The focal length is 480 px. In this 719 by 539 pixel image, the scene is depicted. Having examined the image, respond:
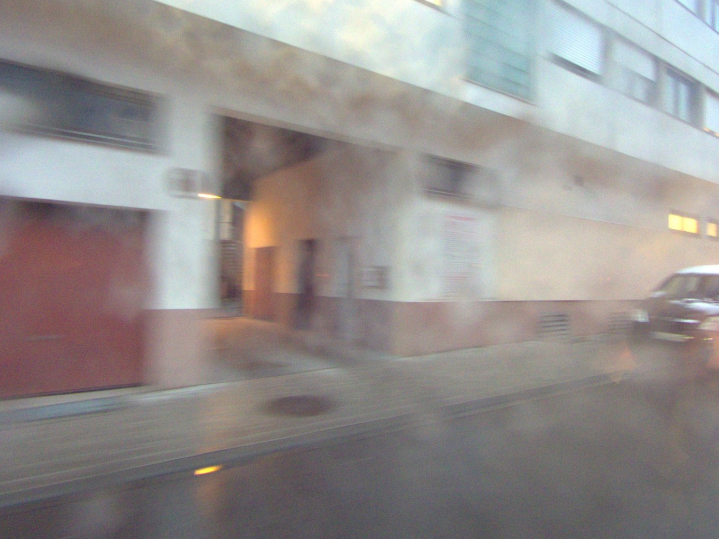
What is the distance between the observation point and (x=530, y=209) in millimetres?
10182

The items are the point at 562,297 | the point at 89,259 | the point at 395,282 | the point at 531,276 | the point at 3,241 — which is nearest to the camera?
the point at 3,241

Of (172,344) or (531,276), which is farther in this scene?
(531,276)

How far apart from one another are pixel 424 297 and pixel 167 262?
14.4 ft

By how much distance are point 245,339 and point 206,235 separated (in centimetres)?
372

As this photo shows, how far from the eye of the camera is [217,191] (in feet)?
43.1

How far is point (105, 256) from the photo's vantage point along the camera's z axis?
5.72m

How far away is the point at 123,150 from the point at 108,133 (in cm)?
25

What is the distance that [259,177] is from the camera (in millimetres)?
13252

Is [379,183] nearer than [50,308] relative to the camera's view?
No

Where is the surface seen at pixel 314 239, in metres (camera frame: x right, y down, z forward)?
(-1.03, -0.66, 10.89)

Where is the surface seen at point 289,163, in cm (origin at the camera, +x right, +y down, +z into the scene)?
(-173, -252, 1172)

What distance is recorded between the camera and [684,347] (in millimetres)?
8121

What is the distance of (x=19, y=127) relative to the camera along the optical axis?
16.4ft

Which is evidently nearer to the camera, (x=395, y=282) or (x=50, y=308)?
(x=50, y=308)

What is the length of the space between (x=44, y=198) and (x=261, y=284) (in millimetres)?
7940

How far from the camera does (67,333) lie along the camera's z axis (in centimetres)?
548

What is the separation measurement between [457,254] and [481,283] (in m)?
0.86

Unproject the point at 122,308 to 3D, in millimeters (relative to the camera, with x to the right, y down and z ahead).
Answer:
(-2926, 465, 5839)

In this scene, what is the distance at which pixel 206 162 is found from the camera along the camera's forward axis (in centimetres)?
614

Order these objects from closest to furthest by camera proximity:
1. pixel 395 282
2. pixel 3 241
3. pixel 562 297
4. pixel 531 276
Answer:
pixel 3 241 → pixel 395 282 → pixel 531 276 → pixel 562 297

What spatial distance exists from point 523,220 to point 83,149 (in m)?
8.02

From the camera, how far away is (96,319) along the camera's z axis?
5671mm
